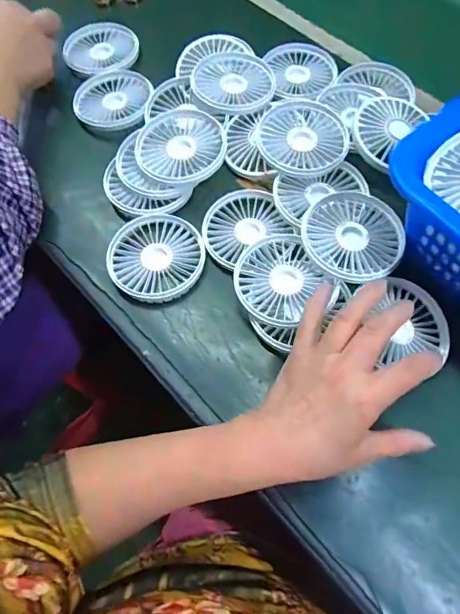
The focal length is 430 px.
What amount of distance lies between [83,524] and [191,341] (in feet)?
0.521

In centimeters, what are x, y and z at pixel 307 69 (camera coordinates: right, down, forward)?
(9.0, -27.5, 50.0)

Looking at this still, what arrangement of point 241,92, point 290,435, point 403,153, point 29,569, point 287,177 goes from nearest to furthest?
point 29,569
point 290,435
point 403,153
point 287,177
point 241,92

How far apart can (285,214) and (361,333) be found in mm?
156

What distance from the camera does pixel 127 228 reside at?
1.359 feet

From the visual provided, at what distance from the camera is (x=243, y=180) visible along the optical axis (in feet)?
1.457

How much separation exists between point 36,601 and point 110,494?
0.084m

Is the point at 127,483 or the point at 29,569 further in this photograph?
the point at 127,483

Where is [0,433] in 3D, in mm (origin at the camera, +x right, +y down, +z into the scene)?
(-304, 168, 570)

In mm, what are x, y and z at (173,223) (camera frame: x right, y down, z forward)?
(-55, -81, 419)

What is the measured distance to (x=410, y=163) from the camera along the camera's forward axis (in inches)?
12.33

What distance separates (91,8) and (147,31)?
8.6 cm

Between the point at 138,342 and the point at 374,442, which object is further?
the point at 138,342

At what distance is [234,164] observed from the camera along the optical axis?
435 millimetres

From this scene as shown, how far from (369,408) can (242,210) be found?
0.769ft

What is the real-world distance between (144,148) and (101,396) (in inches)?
24.24

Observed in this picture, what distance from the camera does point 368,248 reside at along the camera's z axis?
1.231ft

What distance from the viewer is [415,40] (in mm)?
600

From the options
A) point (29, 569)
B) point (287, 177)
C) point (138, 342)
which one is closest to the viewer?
point (29, 569)

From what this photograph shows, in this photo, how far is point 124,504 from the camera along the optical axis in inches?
11.64

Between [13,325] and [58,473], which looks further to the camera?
[13,325]

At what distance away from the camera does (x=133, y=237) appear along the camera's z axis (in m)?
0.417

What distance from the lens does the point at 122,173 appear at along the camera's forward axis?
42.9 cm
